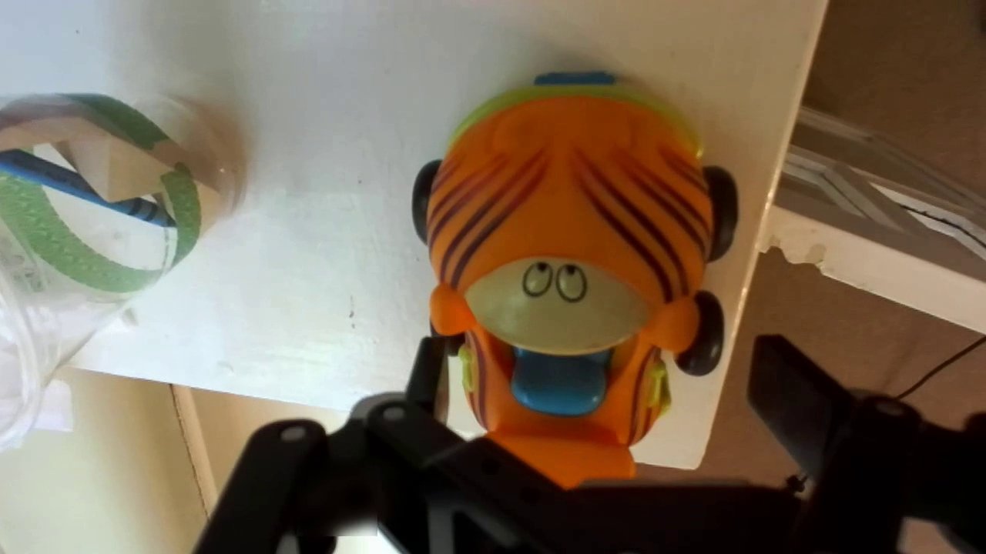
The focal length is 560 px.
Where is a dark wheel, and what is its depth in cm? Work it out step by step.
Location: (720, 181)
Edge pixels: (719, 167), (724, 254)
Apparent span = √((724 - 719)² + (254 - 167)²) = 87 px
Real span ≈ 2.5 cm
Depth = focal length · real span / apparent span = 560 · 2.5 / 87 = 16.1 cm
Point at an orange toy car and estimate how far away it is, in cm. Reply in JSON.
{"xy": [573, 214], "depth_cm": 13.6}
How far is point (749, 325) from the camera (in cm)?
136.8
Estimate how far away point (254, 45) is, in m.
0.192
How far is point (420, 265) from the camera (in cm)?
21.6
